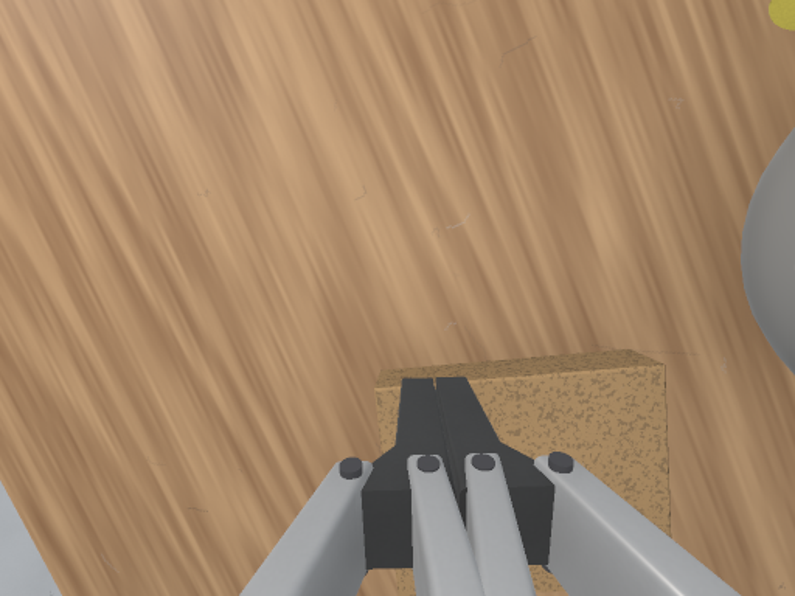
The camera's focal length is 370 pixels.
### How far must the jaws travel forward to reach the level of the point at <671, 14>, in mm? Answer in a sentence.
The fingertips would draw level with the point at <671, 14> after a forward move of 48 millimeters.

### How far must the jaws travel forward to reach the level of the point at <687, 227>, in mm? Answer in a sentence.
The fingertips would draw level with the point at <687, 227> after a forward move of 37 millimeters.

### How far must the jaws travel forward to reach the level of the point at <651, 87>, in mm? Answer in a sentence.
The fingertips would draw level with the point at <651, 87> after a forward move of 45 millimeters.

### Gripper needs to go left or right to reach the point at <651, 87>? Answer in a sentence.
In this image, the point at <651, 87> sits on the gripper's right.

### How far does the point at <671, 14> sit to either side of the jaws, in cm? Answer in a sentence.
Taken left-right from the claw, the point at <671, 14> is located 8.6 centimeters right.

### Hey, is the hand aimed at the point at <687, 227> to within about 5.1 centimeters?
no

